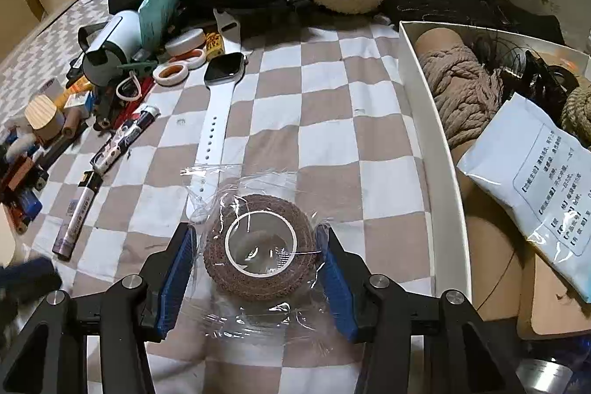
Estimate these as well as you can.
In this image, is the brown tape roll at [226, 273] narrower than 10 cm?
Yes.
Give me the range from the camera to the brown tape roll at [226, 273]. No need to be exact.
10 cm.
